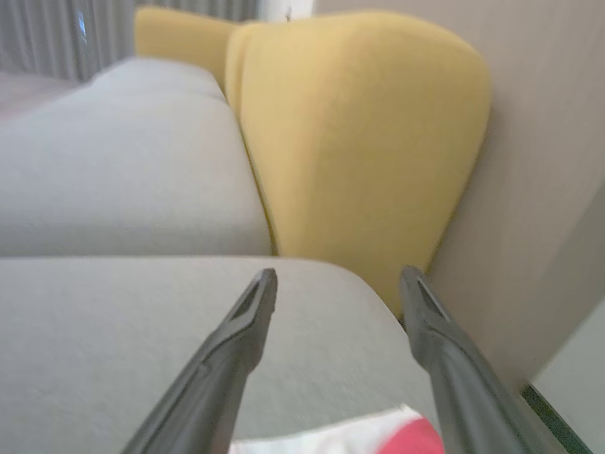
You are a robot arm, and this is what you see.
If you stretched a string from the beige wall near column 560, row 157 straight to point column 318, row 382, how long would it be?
44.5cm
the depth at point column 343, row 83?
42.3cm
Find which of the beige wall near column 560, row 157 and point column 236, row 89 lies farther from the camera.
Point column 236, row 89
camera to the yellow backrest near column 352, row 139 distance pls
44.4cm
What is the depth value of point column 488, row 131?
51.8cm
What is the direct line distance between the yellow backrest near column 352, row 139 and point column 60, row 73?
354.1cm
